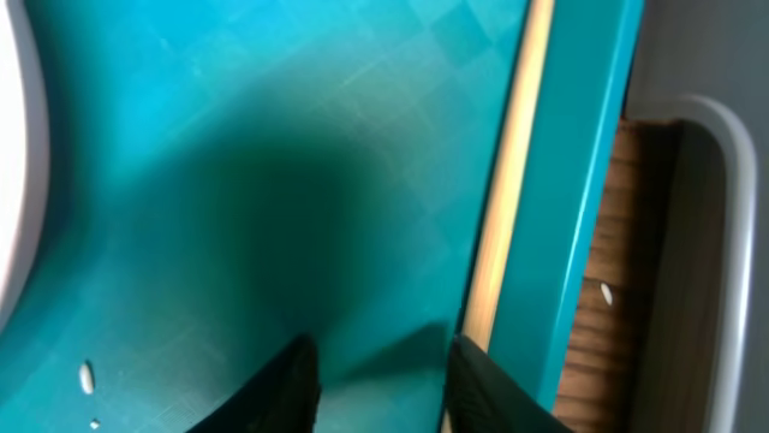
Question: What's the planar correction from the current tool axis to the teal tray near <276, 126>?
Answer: Go 2.5 cm to the left and 5.2 cm up.

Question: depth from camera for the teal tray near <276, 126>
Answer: I'd say 9.3 cm.

